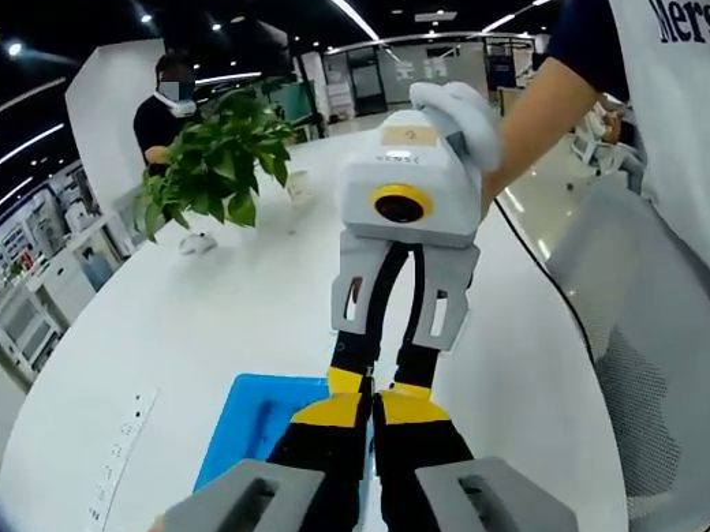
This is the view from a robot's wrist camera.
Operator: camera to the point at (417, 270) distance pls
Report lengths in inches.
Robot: 6.7 in
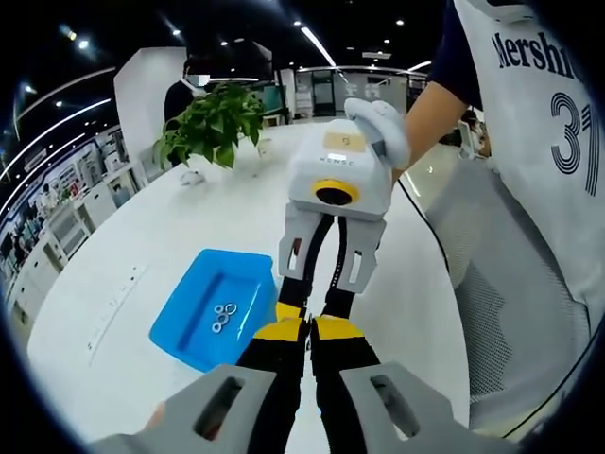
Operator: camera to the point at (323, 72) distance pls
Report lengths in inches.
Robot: 191.4 in
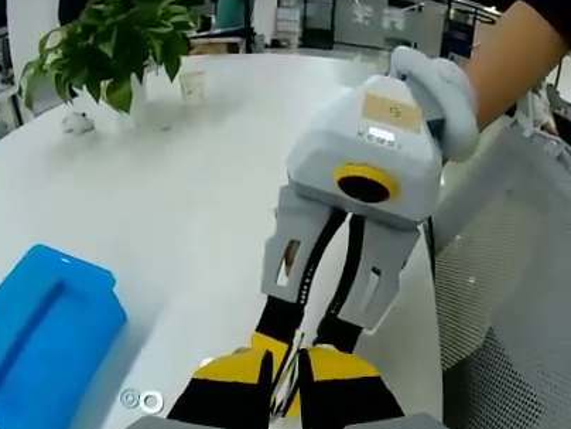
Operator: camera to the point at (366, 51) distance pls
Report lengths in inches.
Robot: 213.7 in
